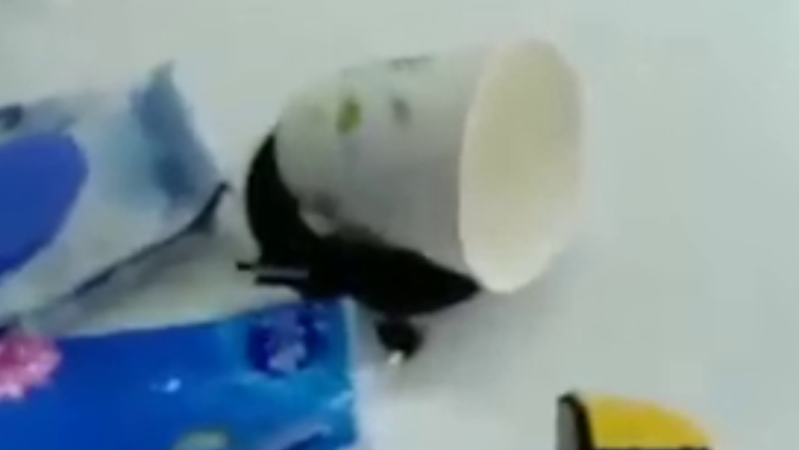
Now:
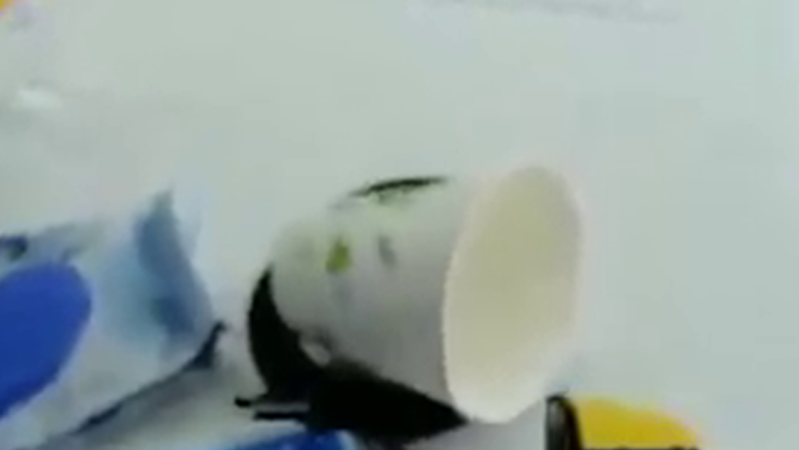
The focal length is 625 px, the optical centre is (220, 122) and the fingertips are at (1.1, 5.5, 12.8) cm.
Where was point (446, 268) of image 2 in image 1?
[461, 128]
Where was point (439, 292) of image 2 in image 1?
[454, 150]
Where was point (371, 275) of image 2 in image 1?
[383, 132]
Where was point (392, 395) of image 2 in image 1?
[395, 262]
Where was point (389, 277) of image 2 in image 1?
[401, 135]
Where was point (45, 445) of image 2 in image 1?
[38, 310]
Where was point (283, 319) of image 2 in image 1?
[285, 185]
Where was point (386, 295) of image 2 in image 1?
[397, 153]
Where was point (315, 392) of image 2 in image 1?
[314, 262]
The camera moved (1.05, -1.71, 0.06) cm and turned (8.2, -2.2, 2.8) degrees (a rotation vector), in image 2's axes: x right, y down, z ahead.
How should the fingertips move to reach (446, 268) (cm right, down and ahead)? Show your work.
Match in image 1: (461, 128)
Lens distortion: too large to triangulate
Estimated depth ~ 13.6 cm
Right of the camera ~ 5.3 cm
Down from the camera ~ 3.4 cm
From the fingertips = (right, down, depth) - fingertips = (5.3, 3.4, 13.6) - (1.1, 5.5, 12.8) = (4.2, -2.1, 0.8) cm
Between the fingers? no
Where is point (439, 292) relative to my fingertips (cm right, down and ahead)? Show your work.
Match in image 1: (454, 150)
Lens distortion: too large to triangulate
Estimated depth ~ 13.5 cm
Right of the camera ~ 5.1 cm
Down from the camera ~ 4.0 cm
From the fingertips = (right, down, depth) - fingertips = (5.1, 4.0, 13.5) - (1.1, 5.5, 12.8) = (4.0, -1.5, 0.7) cm
Between the fingers? maybe
